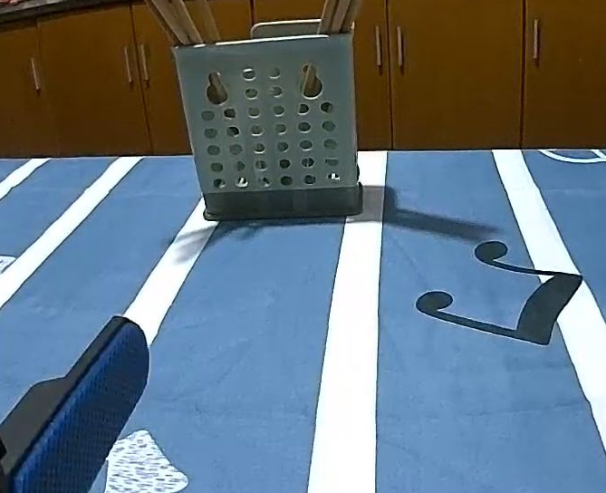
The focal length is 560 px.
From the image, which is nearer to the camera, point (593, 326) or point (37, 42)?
point (593, 326)

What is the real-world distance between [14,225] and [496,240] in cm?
42.8

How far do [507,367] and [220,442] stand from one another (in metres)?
0.15

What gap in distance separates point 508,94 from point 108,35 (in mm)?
1239

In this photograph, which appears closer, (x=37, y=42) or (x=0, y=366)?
(x=0, y=366)

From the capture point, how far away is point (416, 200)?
46.0 cm

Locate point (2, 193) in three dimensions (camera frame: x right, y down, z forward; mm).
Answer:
(-334, -45, 553)

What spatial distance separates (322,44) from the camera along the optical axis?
1.226 feet

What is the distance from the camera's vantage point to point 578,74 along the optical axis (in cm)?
141.2

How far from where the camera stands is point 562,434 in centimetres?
23.4

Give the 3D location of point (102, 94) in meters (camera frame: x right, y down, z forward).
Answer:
(-0.666, -0.469, 1.700)

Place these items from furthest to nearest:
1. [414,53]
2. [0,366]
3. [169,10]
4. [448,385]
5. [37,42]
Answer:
[37,42] → [414,53] → [169,10] → [0,366] → [448,385]

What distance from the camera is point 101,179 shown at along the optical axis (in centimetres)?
56.0

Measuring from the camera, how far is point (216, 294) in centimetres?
37.2

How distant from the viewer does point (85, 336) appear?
33.9 cm

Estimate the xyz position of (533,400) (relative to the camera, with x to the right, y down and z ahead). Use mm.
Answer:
(112, 80, 256)

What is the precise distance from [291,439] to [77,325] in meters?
0.17

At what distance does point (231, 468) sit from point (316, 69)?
10.73 inches

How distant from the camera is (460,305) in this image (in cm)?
33.2

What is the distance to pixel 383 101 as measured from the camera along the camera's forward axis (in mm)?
1563

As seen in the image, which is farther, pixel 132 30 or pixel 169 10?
pixel 132 30

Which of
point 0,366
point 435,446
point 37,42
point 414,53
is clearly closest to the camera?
point 435,446

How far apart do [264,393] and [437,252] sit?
0.555 ft
